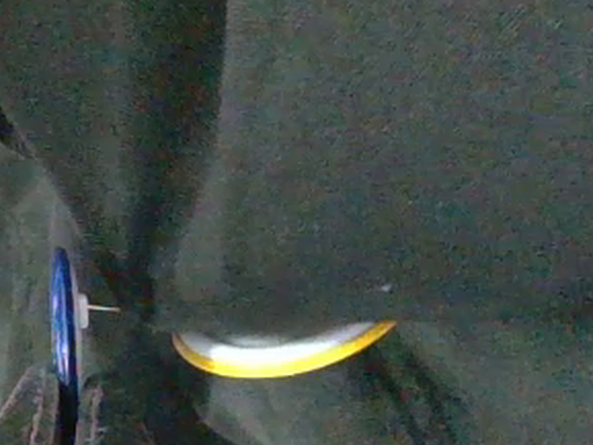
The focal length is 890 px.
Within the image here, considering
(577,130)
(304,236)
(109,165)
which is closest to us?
(577,130)

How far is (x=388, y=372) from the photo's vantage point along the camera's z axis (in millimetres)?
194

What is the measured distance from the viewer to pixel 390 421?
19.7 cm

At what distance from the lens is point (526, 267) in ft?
0.53

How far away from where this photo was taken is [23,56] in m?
0.19

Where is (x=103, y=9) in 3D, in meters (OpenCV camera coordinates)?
(-0.039, -0.043, 0.179)

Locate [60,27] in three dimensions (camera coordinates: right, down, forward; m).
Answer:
(-0.050, -0.041, 0.185)

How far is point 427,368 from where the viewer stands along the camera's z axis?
0.620ft

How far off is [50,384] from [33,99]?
88mm

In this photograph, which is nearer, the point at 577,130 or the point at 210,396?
the point at 577,130

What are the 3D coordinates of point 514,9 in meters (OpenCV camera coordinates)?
(0.030, -0.030, 0.139)

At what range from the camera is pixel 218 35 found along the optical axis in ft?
0.56

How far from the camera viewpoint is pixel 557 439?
17.8 centimetres

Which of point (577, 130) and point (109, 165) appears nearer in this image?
point (577, 130)

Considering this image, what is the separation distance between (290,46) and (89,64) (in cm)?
5.2

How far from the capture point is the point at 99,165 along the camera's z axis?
7.72 inches

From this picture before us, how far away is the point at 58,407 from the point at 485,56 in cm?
8.2

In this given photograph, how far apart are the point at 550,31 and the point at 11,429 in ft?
0.31

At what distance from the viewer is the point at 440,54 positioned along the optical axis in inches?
5.75

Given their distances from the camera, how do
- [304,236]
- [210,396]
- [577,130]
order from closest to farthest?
1. [577,130]
2. [304,236]
3. [210,396]

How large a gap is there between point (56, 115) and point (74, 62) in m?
0.01

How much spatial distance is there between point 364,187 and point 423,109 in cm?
1.9
